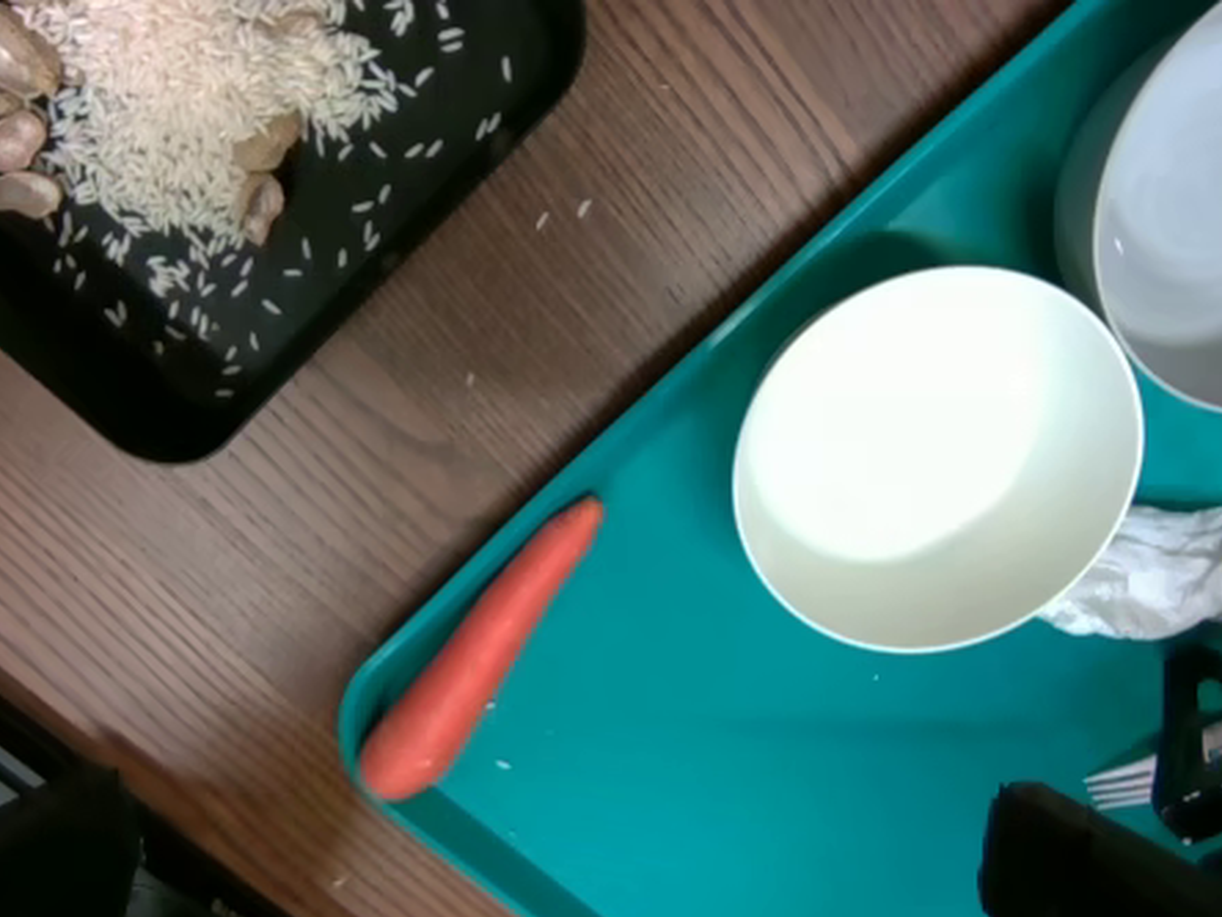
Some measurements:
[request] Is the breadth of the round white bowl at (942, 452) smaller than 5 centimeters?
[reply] no
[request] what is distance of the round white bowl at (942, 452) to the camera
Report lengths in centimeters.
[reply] about 30.1 centimeters
